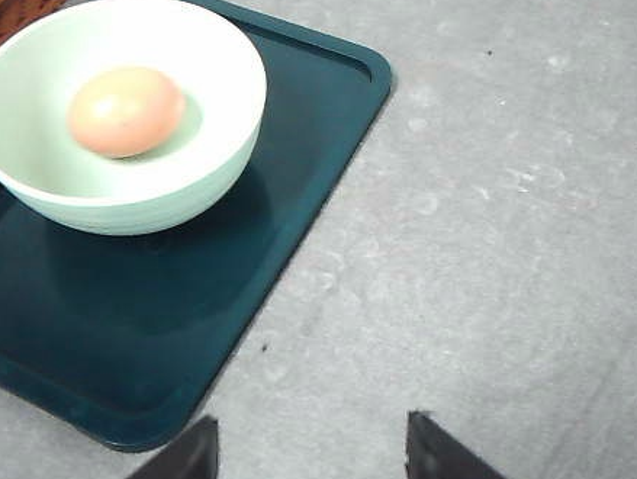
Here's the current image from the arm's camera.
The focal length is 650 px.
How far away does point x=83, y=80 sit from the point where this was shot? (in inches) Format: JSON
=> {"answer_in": 13.5}
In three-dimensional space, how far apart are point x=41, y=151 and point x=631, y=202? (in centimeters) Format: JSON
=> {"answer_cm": 30.1}
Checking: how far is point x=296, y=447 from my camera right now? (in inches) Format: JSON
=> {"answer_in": 10.7}
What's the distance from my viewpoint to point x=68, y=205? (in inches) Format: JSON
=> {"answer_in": 10.5}
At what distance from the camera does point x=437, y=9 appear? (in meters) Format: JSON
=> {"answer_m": 0.439}
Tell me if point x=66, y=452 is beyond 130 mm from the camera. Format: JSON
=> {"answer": true}
